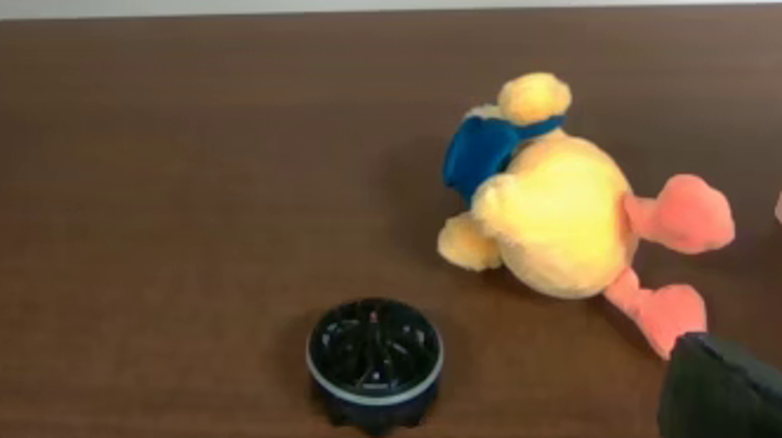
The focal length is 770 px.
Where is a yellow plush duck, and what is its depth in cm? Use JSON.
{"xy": [557, 222], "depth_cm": 30.5}
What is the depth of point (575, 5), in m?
0.606
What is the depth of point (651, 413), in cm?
28.2
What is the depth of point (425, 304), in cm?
33.8
